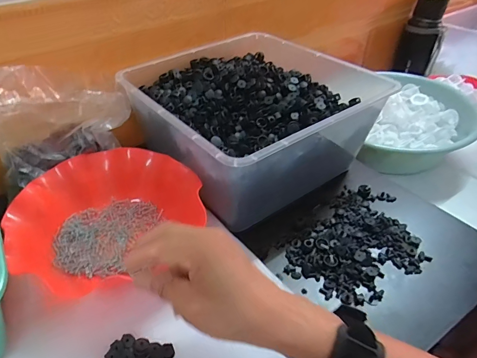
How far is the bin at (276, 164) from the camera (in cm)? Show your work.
Endpoints: (200, 196), (396, 81)
Physical size ≈ 35.5 cm
Size in the image = √((396 − 200)² + (196 − 81)²) = 227 px
Focal length ≈ 350 px
Depth = focal length × physical size / size in the image = 350 × 35.5 / 227 = 54.7 cm
